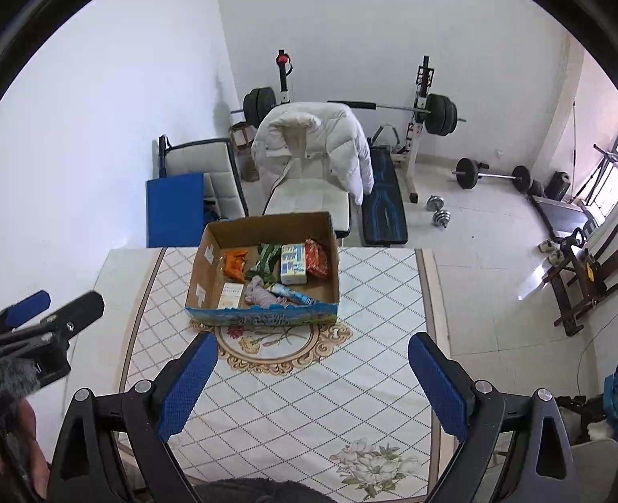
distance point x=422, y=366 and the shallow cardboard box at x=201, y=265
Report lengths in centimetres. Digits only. 60.3
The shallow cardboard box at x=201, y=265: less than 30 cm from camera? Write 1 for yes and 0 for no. 0
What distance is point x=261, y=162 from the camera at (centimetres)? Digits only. 130.6
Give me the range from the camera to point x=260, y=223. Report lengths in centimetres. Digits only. 66.6
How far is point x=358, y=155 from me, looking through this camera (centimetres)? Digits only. 119.8
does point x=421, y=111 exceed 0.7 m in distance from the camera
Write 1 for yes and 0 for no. 1
